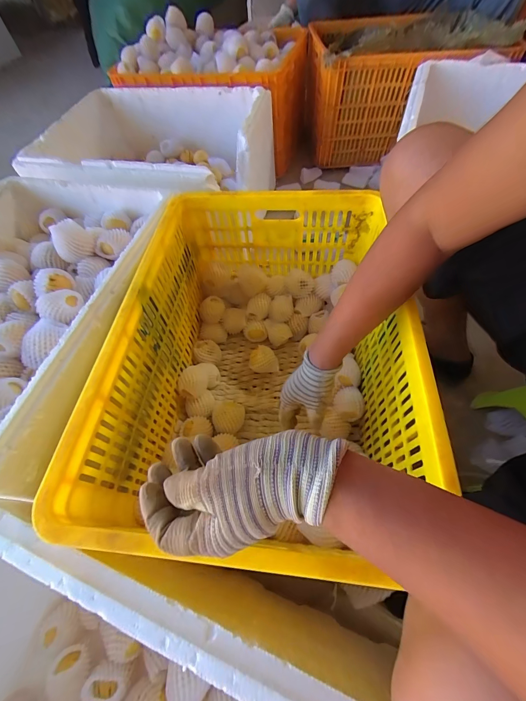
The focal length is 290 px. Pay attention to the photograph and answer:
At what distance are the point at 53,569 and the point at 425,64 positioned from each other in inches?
54.78

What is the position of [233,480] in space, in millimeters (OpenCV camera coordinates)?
(-18, 81, 183)

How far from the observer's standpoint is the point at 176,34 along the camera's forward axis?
3.345 ft

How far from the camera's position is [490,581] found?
14.5cm

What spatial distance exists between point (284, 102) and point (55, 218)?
848 mm

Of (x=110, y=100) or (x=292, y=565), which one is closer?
(x=292, y=565)

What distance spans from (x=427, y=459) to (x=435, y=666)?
0.174 m

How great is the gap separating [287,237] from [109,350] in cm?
43.6

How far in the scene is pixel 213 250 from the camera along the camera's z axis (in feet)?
2.305

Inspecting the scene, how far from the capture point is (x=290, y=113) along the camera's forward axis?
105.1cm

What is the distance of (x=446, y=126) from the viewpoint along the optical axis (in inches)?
14.85

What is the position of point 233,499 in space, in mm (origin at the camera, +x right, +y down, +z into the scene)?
(-18, 92, 180)

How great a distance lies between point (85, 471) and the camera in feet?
1.148

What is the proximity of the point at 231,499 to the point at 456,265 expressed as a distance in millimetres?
388

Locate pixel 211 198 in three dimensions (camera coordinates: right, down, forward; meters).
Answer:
(-0.102, -0.304, 0.586)

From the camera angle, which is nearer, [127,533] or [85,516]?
[127,533]

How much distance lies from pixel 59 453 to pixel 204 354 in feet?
1.262

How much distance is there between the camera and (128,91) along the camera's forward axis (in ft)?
3.046

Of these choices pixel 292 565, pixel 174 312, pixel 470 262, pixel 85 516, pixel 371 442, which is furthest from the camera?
pixel 174 312

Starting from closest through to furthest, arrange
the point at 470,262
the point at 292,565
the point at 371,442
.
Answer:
the point at 292,565 < the point at 470,262 < the point at 371,442

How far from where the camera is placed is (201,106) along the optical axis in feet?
3.049

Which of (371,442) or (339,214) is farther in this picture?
(339,214)

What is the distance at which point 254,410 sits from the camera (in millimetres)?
642
